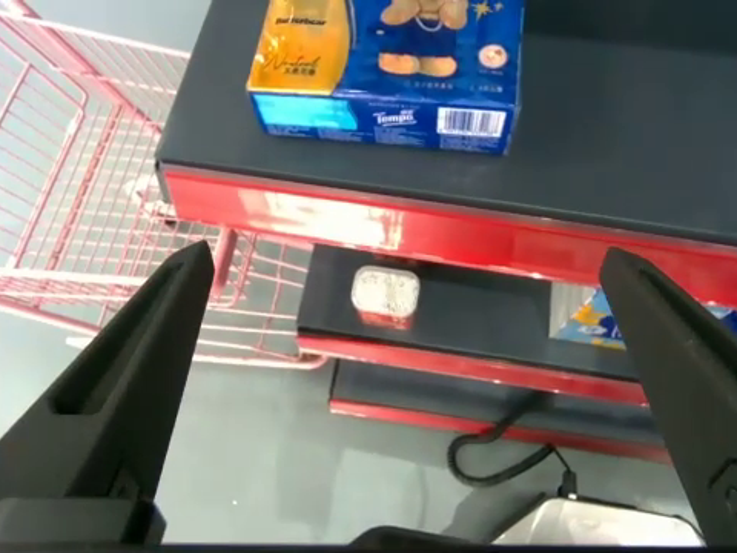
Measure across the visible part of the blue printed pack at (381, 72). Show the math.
True size ≈ 16.0 cm
Edge pixels: (253, 68), (518, 77)
Apparent size = √((518 - 253)² + (77 - 68)²) = 265 px
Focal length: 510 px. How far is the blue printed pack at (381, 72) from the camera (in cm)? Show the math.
Distance from the camera = focal length · true size / apparent size = 510 · 16.0 / 265 = 30.8 cm
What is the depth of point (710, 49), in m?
0.352
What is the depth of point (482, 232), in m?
0.330
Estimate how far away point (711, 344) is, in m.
0.095
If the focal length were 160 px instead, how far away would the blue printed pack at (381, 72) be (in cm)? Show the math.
Distance from the camera = focal length · true size / apparent size = 160 · 16.0 / 265 = 9.7 cm
